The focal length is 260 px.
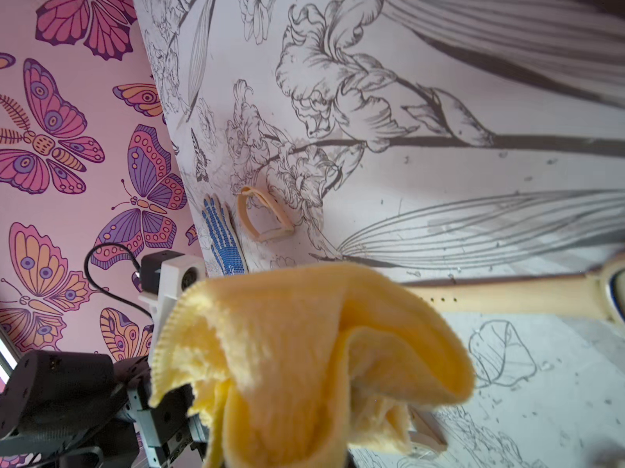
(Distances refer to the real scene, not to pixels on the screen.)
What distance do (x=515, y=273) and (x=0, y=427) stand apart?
34.8cm

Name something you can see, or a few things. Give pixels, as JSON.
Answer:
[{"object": "bunched yellow cloth", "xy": [304, 365]}]

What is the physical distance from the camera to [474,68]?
0.393 ft

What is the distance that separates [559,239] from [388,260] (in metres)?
0.09

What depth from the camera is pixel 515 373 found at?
154 millimetres

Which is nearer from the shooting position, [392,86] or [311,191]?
[392,86]

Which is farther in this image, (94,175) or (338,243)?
(94,175)

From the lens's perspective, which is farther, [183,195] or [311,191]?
[183,195]

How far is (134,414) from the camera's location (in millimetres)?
186

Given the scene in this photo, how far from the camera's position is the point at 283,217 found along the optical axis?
0.846 feet

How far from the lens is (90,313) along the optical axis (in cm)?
53.2

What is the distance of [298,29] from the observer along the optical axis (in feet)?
0.59

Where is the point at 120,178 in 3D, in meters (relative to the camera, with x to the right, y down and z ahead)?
(-0.404, -0.109, 0.513)

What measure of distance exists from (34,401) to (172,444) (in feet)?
0.34

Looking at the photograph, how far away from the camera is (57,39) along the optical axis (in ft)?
1.33

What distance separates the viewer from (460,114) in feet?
0.42

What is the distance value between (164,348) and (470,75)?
15.1 centimetres

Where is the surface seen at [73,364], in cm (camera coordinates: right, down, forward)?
(-19.8, 10.1, 20.0)
